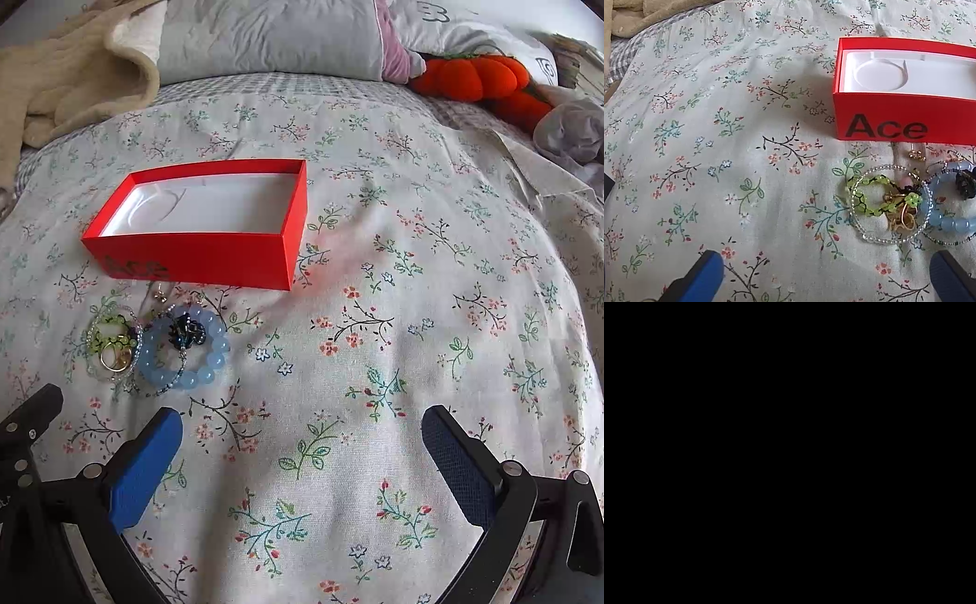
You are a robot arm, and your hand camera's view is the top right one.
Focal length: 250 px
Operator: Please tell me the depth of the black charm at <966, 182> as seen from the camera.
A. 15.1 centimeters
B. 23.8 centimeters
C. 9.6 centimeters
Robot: A.
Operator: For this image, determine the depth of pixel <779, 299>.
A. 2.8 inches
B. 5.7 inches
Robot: B.
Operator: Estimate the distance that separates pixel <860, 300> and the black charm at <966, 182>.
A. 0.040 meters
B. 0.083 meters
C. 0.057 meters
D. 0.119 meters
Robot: D.
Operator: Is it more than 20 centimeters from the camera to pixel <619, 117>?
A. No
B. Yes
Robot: B.
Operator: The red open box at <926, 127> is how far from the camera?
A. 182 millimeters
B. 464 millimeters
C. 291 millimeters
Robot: A.
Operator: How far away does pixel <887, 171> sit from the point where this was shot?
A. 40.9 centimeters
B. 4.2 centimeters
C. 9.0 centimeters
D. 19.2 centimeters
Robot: D.
